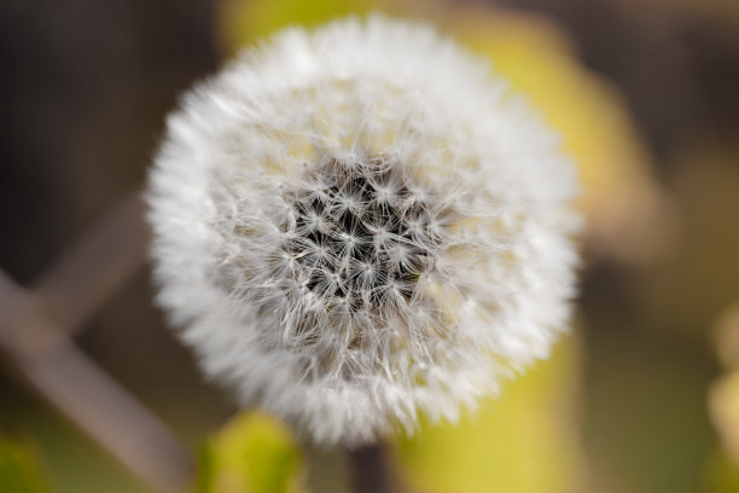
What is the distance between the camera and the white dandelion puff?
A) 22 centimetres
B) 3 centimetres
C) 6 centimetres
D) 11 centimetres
D) 11 centimetres
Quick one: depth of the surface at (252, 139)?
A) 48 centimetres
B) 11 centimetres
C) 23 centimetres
B) 11 centimetres
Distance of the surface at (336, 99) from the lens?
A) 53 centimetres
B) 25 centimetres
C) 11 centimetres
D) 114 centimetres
C) 11 centimetres
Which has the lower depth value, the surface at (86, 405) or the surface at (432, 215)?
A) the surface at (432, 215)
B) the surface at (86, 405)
A) the surface at (432, 215)
